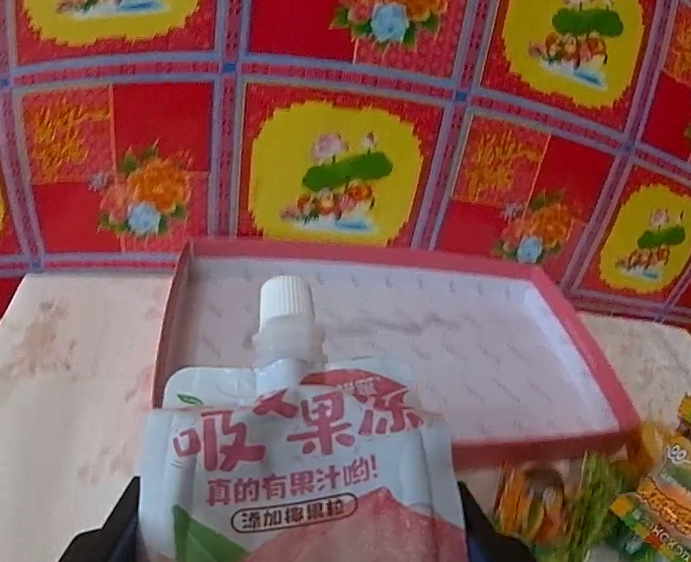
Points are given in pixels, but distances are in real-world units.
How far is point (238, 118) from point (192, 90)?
3.4 centimetres

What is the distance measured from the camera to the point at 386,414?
10.7 centimetres

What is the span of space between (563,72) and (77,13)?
0.31 metres

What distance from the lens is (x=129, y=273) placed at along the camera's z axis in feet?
1.10

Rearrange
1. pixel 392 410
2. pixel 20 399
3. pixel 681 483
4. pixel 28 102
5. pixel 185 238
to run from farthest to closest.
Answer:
1. pixel 185 238
2. pixel 28 102
3. pixel 20 399
4. pixel 681 483
5. pixel 392 410

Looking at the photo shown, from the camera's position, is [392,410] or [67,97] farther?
[67,97]

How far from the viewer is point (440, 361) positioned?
30.7cm

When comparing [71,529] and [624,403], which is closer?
[71,529]

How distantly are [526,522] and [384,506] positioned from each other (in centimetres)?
14.4

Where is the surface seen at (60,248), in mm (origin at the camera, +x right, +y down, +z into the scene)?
(-207, -31, 313)

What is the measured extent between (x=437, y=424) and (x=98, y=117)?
0.903 feet

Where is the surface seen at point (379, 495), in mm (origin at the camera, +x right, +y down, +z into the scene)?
(8, 44, 92)

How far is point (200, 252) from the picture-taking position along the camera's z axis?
327 millimetres

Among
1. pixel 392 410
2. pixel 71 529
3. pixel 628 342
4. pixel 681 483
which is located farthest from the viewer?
pixel 628 342

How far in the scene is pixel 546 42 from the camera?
278 millimetres

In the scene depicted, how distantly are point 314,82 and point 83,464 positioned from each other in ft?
0.82

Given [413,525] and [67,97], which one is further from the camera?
[67,97]

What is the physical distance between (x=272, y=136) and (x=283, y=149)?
0.44 inches

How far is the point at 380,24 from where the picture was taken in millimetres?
266

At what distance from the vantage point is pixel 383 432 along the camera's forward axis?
0.338 feet

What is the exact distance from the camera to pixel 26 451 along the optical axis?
19.2cm

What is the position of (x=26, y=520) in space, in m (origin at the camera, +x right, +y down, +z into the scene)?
(-0.143, 0.103, 0.163)

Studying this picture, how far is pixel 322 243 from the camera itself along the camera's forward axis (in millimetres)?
346
